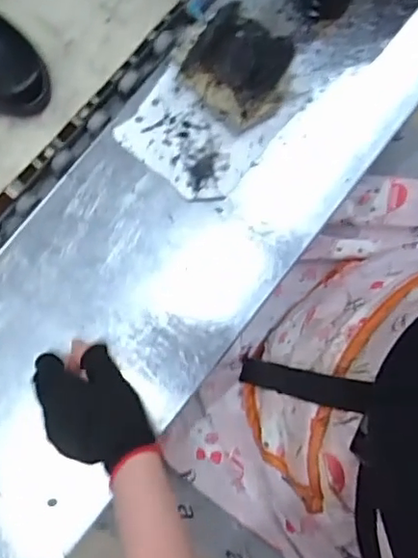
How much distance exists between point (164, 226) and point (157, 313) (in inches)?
3.35

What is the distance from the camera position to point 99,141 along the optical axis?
0.58 m

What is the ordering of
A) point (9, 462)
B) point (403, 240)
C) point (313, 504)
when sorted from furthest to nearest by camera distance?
point (403, 240) → point (9, 462) → point (313, 504)

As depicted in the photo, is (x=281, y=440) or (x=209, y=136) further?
(x=209, y=136)

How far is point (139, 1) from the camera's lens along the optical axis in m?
0.64

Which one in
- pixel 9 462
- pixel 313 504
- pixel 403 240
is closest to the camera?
pixel 313 504

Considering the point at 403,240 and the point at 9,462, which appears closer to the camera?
the point at 9,462

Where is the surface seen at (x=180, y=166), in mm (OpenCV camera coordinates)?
(-30, -111, 581)

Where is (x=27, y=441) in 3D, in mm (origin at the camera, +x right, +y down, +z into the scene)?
(-170, 151, 535)

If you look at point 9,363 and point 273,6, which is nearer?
point 9,363

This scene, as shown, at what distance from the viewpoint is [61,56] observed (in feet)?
2.01

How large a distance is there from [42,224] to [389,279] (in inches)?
12.32

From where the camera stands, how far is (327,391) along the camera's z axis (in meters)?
0.44

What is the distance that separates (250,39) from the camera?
1.748 feet

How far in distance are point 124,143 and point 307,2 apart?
0.24 m

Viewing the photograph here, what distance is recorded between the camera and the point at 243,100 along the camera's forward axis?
1.768 ft

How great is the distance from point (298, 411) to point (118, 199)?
258 mm

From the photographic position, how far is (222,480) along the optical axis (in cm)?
53.4

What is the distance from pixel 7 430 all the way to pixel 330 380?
0.970 feet

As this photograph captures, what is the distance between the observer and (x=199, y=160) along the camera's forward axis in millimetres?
584

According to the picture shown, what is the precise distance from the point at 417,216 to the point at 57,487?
42.3cm

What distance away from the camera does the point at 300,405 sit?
47.0 cm

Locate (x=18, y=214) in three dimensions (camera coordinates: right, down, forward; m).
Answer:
(-0.199, -0.067, 0.592)
